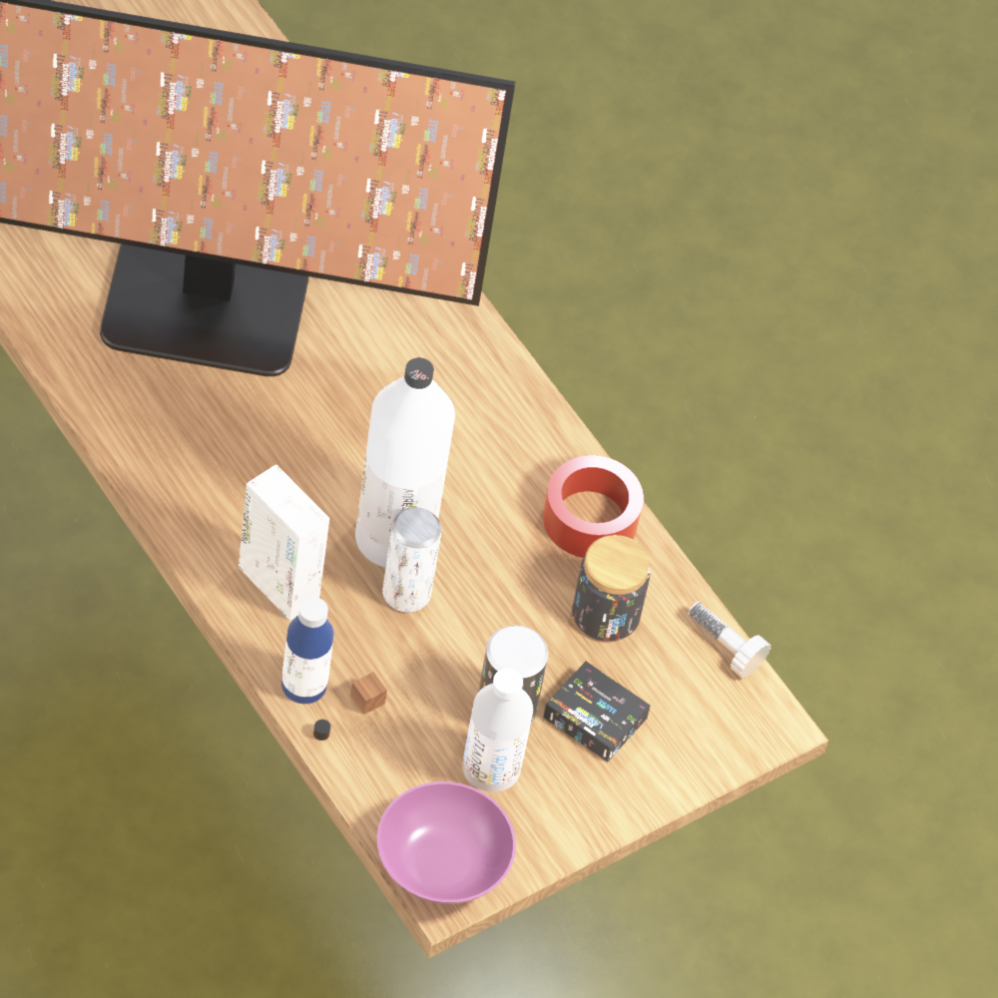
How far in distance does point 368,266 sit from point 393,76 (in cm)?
32.8

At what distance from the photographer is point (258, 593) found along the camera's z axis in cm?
473.6

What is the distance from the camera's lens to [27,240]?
4980 mm

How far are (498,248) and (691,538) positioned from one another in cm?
53.6

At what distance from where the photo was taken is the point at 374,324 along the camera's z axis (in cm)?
496.2

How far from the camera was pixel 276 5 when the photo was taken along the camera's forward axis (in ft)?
20.454

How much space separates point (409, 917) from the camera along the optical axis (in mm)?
4529

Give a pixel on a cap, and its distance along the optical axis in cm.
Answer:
(321,730), 462.6 cm

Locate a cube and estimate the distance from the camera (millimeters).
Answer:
(368,693), 4644 millimeters

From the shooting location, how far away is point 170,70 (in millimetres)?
4619

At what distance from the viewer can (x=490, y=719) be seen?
4.520m

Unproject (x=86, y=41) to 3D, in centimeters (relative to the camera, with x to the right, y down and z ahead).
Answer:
(-43.8, -48.5, 460.0)

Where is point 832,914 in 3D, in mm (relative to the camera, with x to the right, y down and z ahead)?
(421, 524, 5466)

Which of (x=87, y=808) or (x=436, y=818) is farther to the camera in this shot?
(x=87, y=808)

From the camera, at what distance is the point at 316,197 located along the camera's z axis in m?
4.758

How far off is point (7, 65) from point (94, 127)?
0.124 meters

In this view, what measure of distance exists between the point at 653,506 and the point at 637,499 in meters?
0.999

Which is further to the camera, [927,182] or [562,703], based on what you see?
[927,182]

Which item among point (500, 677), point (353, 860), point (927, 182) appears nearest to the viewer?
point (500, 677)
